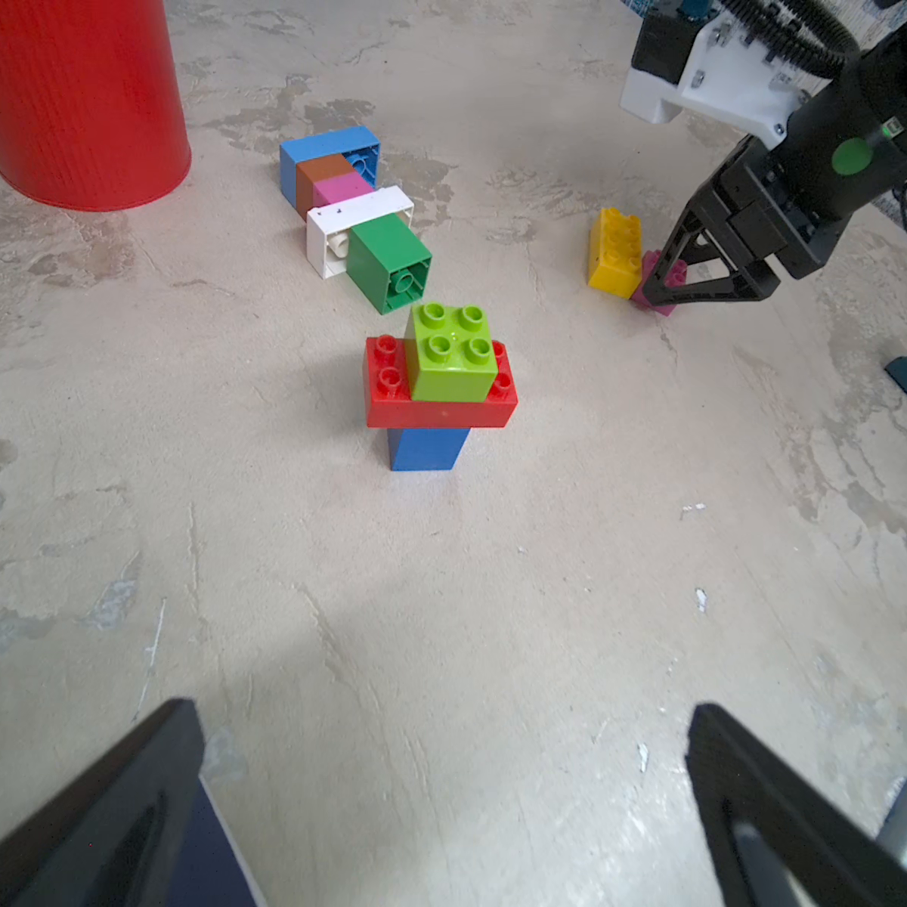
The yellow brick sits thirty-three centimetres from the gripper's fingertips.
